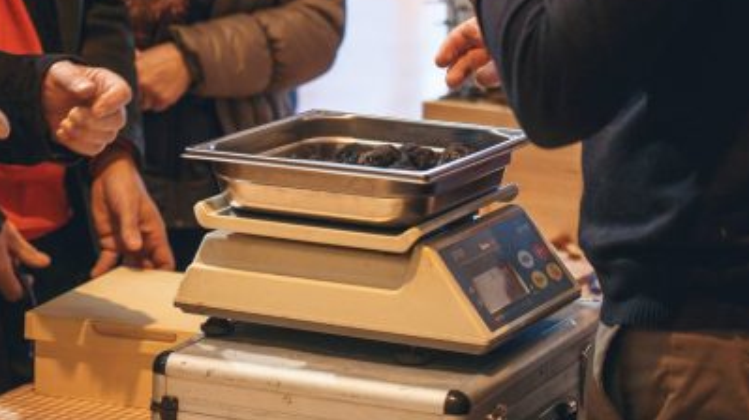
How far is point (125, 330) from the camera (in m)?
2.21
